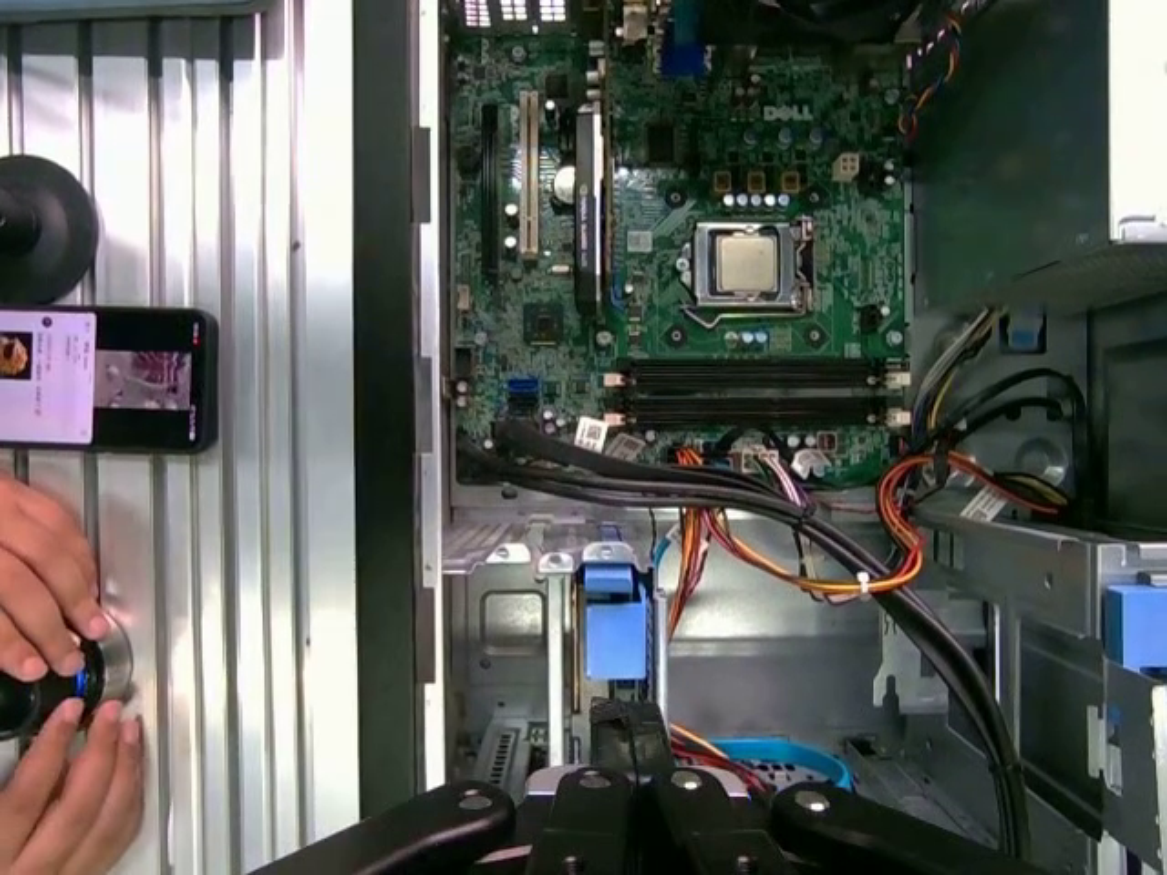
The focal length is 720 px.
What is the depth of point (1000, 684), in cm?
29.9
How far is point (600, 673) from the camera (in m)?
0.247
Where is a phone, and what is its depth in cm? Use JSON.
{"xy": [95, 378], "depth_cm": 39.0}
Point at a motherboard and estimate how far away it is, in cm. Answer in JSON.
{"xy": [679, 226], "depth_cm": 38.6}
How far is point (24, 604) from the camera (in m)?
0.356
